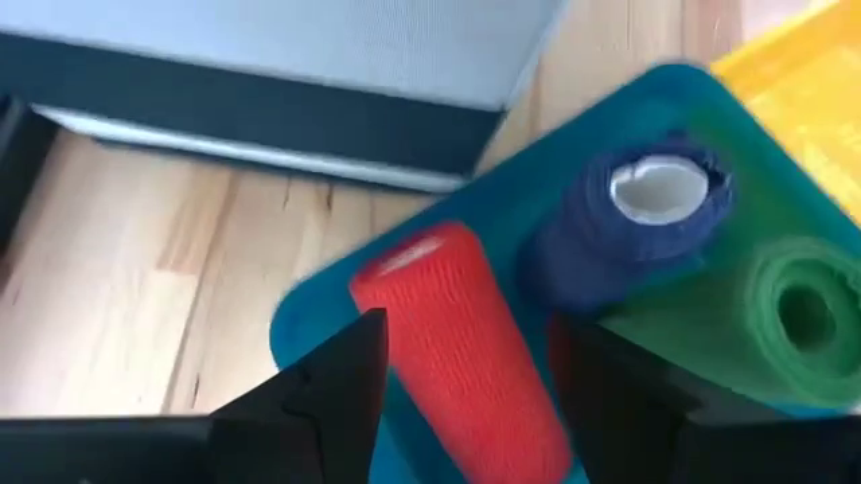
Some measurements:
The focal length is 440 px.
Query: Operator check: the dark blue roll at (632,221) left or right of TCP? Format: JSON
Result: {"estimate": "right"}
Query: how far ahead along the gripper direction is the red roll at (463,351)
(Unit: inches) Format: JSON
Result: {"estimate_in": 0.8}
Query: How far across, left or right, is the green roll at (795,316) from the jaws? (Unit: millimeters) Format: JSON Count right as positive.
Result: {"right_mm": 79}
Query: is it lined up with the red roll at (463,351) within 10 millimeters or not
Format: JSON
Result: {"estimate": false}
